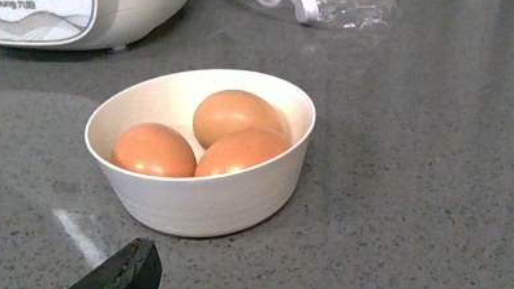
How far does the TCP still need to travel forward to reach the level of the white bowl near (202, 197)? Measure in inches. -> 4 in.
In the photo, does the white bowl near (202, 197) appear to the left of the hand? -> yes
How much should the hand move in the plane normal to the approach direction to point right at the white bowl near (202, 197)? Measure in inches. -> 2 in to the left / 3 in down.
